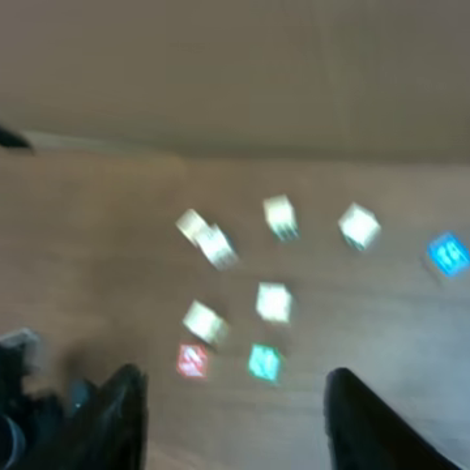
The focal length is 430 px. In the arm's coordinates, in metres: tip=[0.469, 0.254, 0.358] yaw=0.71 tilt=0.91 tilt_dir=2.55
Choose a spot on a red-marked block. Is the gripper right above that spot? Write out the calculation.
Red-marked block: at (192, 360)
Where the gripper would land: (367, 422)
Offset right in the image ≈ -0.176 m
Offset up in the image ≈ 0.060 m
Image right, in the arm's axes = (cos(yaw), sin(yaw)) = (cos(0.71), sin(0.71)) = (0.758, 0.652)
Image up, in the arm's axes = (-sin(yaw), cos(yaw)) = (-0.652, 0.758)
Move = offset right × image right + offset up × image up = -0.176 × (0.758, 0.652) + 0.060 × (-0.652, 0.758) = (-0.173, -0.069) m
New position = tip + move = (0.469, 0.254) + (-0.173, -0.069) = (0.296, 0.185) m
Length of the move = √((-0.173)² + (-0.069)²) = 0.186 m
Lined up (within 0.02 m)? 0.186 ≥ 0.02, so no
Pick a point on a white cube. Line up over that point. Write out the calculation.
White cube: at (358, 222)
Where the gripper would land: (367, 422)
Offset right in the image ≈ 0.014 m (as if seen from straight overhead; perspective puts the point's pixel left of the landing spot)
Offset up in the image ≈ 0.197 m
Image right, in the arm's axes = (cos(yaw), sin(yaw)) = (cos(0.71), sin(0.71)) = (0.758, 0.652)
Image up, in the arm's axes = (-sin(yaw), cos(yaw)) = (-0.652, 0.758)
Move = offset right × image right + offset up × image up = 0.014 × (0.758, 0.652) + 0.197 × (-0.652, 0.758) = (-0.118, 0.158) m
New position = tip + move = (0.469, 0.254) + (-0.118, 0.158) = (0.351, 0.412) m
Length of the move = √((-0.118)² + 0.158²) = 0.197 m
Lined up to begin with (within 0.02 m)? 0.197 ≥ 0.02, so no
